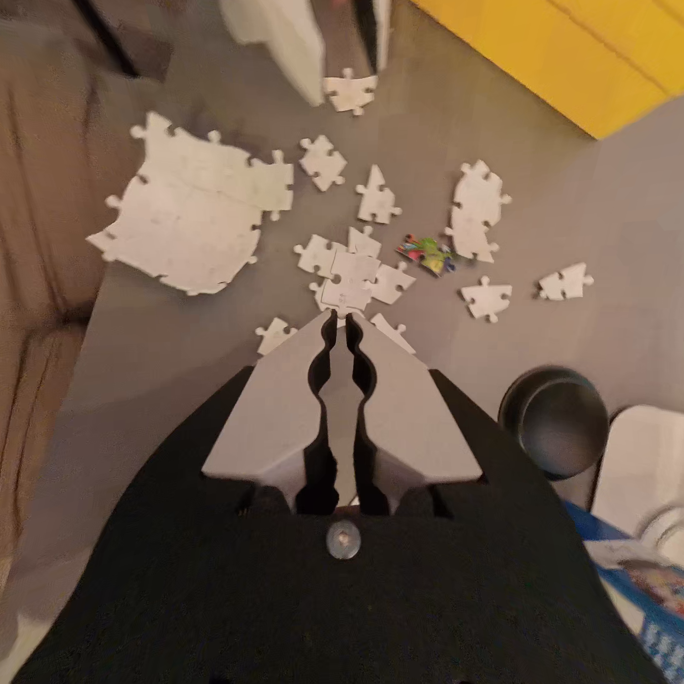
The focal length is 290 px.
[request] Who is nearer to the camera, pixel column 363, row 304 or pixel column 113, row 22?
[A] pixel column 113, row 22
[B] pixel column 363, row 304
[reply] B
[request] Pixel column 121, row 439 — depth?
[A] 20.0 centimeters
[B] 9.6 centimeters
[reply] A
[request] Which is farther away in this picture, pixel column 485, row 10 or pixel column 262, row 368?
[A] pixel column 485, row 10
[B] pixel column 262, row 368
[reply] A
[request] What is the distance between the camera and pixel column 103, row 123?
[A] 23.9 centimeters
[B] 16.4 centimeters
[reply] A
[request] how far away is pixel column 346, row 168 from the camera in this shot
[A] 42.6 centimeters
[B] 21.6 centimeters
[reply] B
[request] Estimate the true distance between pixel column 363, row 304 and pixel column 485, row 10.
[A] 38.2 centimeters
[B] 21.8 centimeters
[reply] B
